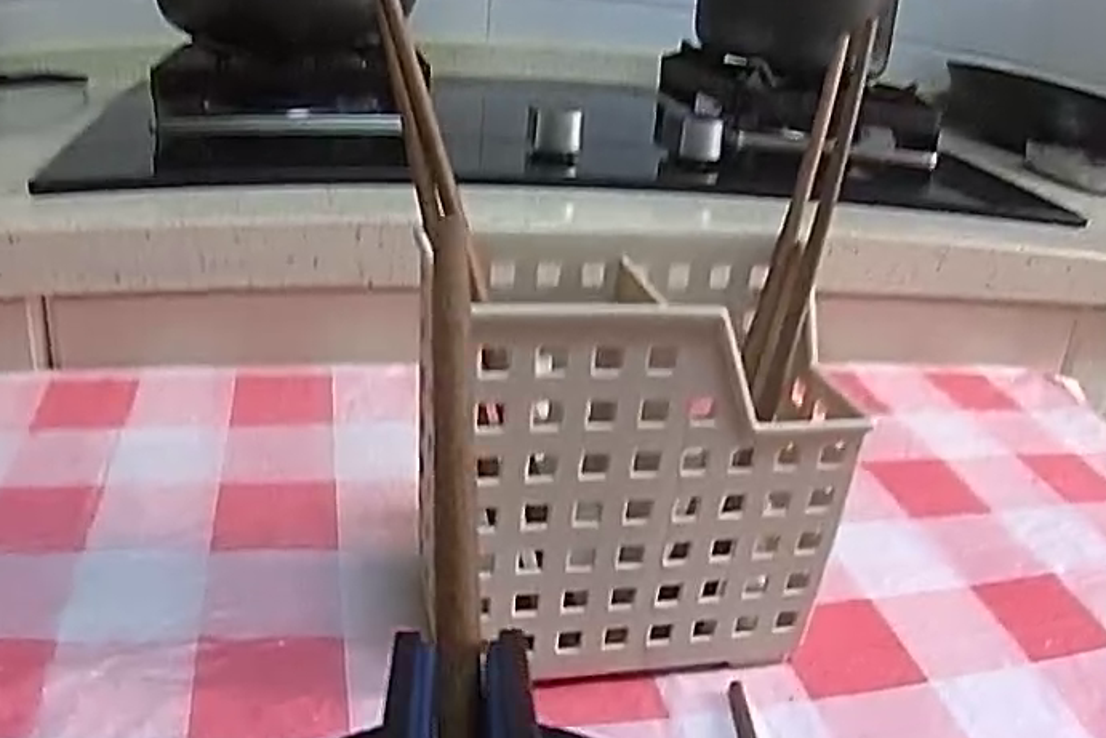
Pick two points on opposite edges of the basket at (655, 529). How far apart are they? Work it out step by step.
Actual size ≈ 16.0 cm
Edges: (662, 238), (678, 670)
Apparent size = √((678 − 662)² + (670 − 238)²) = 432 px
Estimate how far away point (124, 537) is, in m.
0.418
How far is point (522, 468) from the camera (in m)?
0.300
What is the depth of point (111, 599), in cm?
37.9
